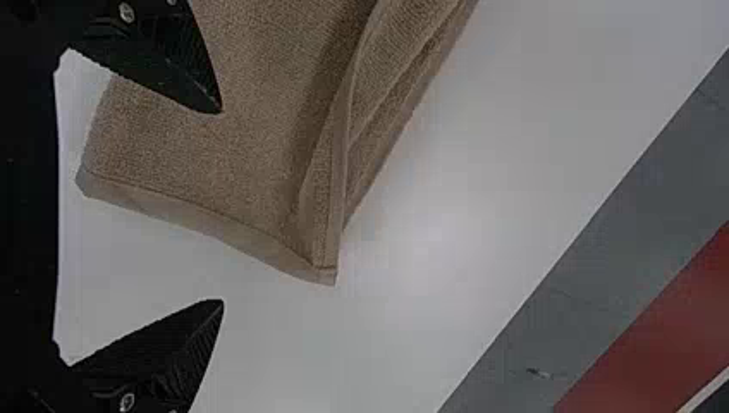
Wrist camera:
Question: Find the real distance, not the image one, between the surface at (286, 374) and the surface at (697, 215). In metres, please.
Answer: 1.748m

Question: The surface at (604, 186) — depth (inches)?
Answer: 11.6in

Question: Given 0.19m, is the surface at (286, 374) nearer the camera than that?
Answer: no

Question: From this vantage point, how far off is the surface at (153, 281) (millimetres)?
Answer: 264mm

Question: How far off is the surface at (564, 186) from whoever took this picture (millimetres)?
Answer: 287mm

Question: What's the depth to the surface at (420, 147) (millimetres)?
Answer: 255mm

